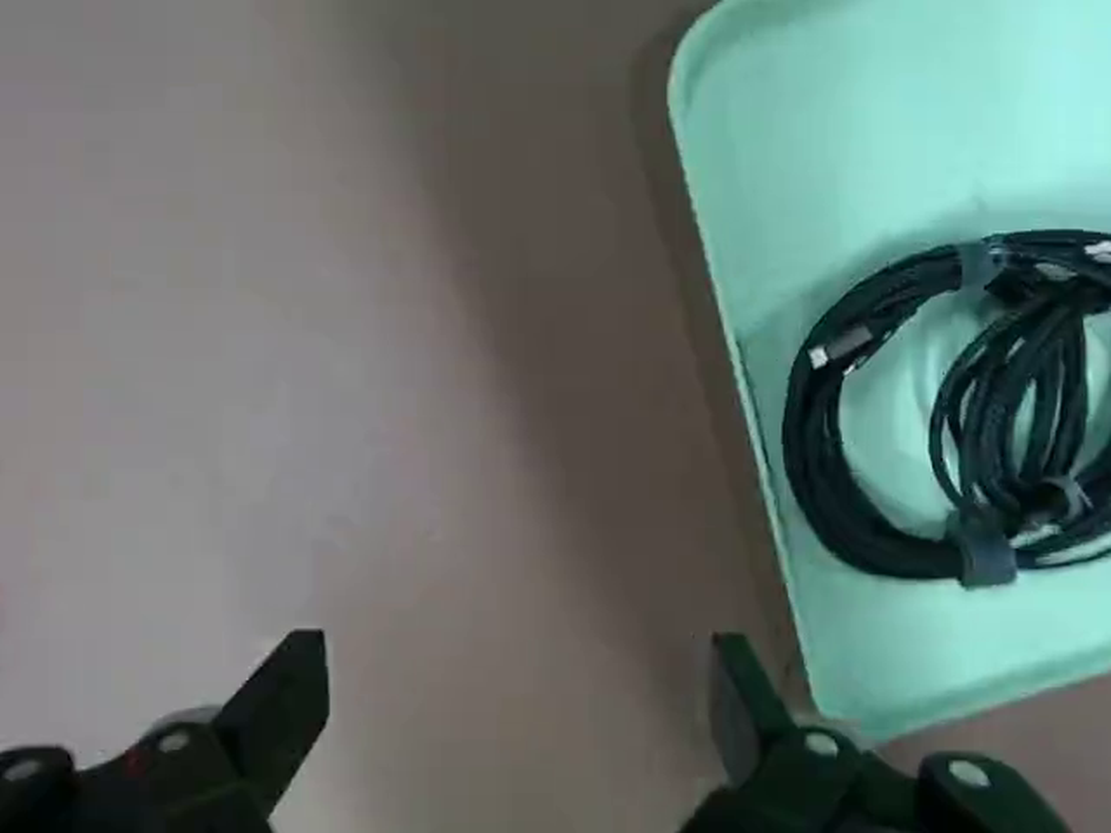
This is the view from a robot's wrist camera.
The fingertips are 17.2 cm off the tabletop.
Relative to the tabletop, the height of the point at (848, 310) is 1.7 cm.
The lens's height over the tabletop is 30.7 cm.
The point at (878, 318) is 2.1 cm above the tabletop.
